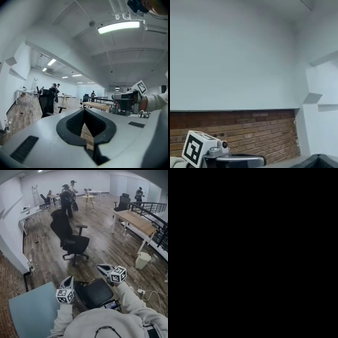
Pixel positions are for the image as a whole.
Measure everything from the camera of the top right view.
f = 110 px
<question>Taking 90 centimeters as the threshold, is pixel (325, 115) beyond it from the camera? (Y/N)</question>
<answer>Y</answer>
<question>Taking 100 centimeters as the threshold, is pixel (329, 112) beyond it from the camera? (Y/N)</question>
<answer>Y</answer>
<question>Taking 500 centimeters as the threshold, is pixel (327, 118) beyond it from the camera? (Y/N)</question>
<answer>N</answer>
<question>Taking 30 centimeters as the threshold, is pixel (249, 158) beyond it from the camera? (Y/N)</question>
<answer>N</answer>
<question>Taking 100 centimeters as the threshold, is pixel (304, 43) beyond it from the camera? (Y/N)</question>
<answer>Y</answer>
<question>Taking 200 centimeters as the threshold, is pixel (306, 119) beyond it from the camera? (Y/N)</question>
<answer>N</answer>
